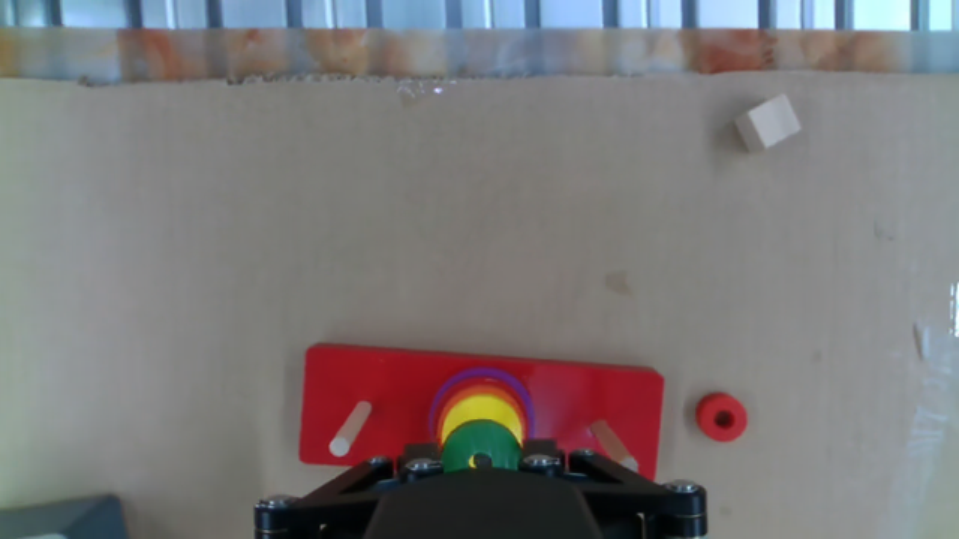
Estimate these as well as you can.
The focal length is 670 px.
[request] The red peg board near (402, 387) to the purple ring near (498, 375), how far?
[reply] 4.8 cm
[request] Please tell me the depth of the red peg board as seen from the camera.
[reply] 33.7 cm
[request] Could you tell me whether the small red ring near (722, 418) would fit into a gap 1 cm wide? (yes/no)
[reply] No
